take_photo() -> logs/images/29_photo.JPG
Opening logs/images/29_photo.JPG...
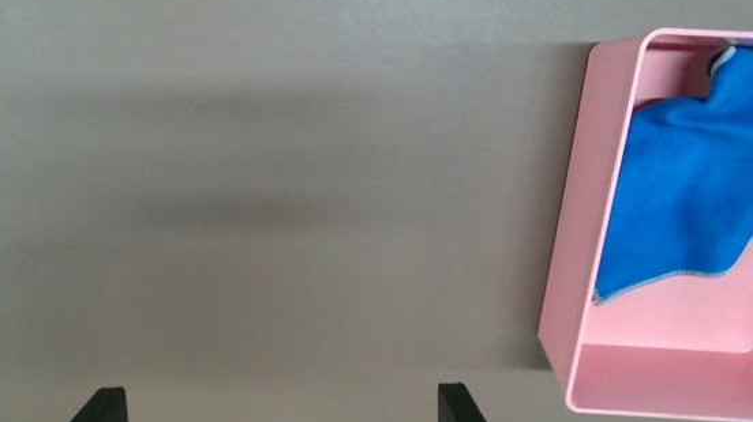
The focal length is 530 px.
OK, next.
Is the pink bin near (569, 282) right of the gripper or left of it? Right
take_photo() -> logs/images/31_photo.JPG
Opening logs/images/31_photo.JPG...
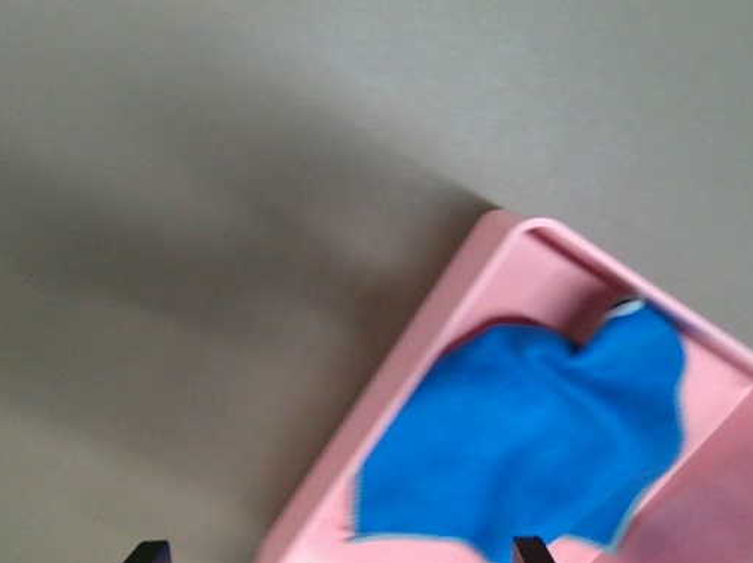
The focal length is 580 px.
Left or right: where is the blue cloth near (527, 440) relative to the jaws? Right
